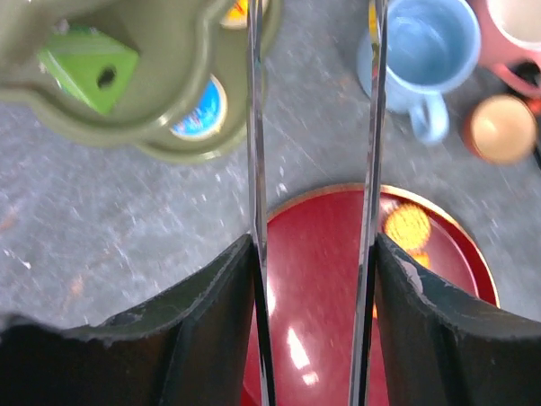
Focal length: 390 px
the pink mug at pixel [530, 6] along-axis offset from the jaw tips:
0.25 m.
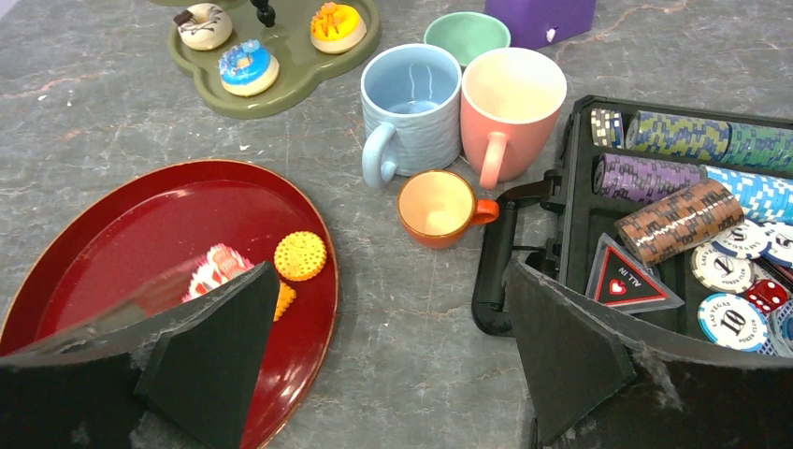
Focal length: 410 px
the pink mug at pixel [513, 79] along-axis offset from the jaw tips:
0.23 m.
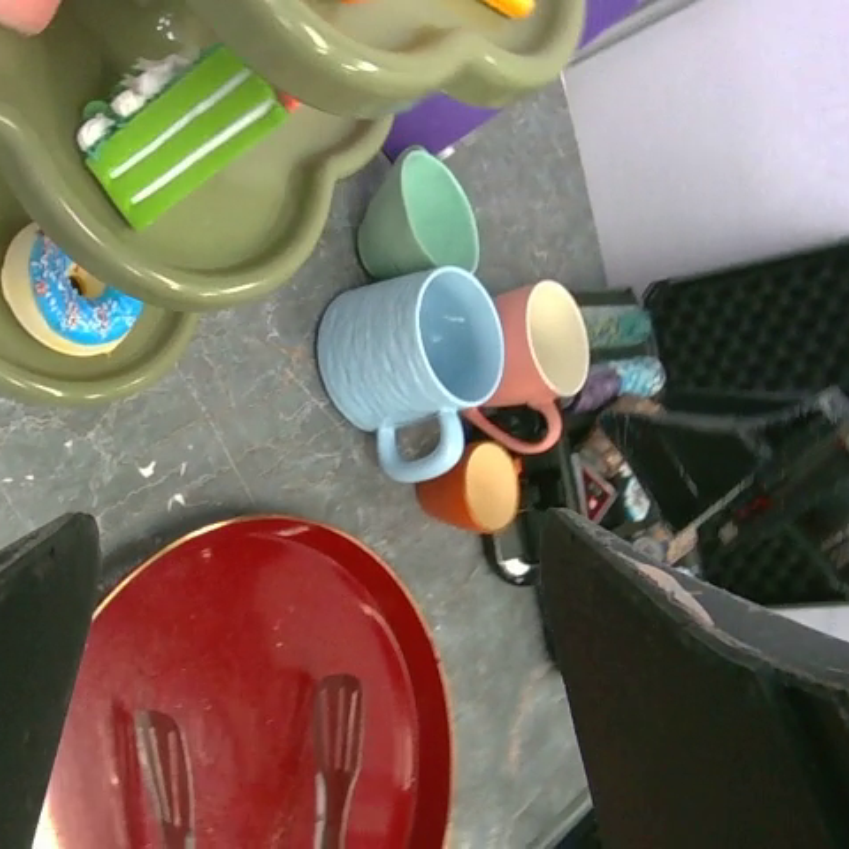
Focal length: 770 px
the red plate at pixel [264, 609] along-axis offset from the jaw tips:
0.12 m.
